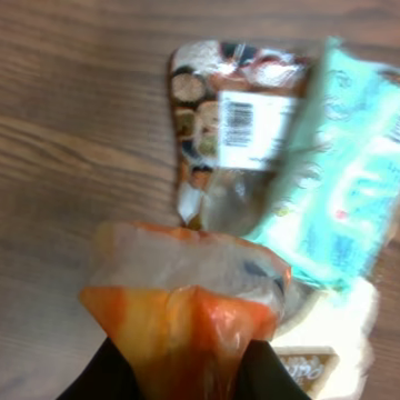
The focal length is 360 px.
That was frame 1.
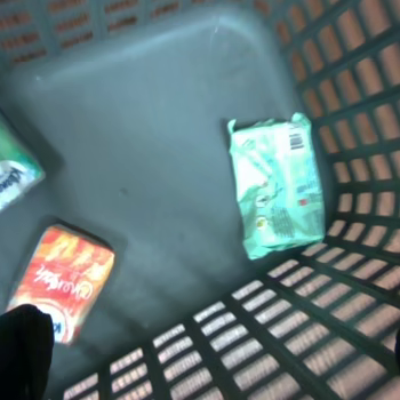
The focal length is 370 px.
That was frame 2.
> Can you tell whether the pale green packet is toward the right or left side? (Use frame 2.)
right
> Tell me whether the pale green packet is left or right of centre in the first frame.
right
